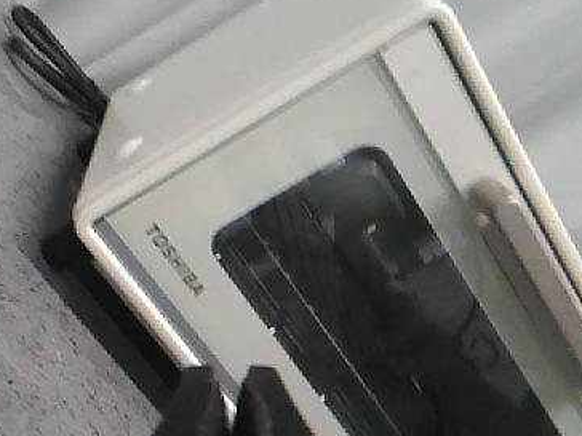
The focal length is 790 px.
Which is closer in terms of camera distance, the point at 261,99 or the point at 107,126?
the point at 261,99

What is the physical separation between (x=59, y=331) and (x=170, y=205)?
0.072 meters

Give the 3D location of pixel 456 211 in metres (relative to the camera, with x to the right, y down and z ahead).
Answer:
(0.073, -0.003, 0.354)

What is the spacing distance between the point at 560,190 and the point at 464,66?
42.2 centimetres

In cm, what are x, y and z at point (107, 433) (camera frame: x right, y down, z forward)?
(-7.5, 8.9, 32.3)

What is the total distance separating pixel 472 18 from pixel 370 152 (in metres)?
0.348

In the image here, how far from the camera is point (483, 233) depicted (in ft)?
1.185

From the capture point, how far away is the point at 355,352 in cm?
38.4

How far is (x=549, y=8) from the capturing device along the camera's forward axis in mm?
642

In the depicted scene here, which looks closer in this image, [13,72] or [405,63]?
[405,63]

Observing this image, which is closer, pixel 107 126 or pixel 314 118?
pixel 314 118

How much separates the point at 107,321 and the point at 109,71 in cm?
27.9

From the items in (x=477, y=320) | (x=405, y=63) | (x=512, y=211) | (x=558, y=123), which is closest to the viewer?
(x=405, y=63)

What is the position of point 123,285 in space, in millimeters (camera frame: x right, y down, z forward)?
(-74, 30, 346)

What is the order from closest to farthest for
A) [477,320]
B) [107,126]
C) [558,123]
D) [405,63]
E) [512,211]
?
[405,63], [512,211], [477,320], [107,126], [558,123]

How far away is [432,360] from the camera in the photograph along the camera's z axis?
0.393m

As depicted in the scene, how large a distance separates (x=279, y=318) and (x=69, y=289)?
9.9cm

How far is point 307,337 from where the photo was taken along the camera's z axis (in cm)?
37.5

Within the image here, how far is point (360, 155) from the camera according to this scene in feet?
1.108

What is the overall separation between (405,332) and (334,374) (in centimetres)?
3.9

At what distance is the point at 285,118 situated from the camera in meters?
0.325

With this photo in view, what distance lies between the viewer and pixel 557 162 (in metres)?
0.691

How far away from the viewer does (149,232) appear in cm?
34.2
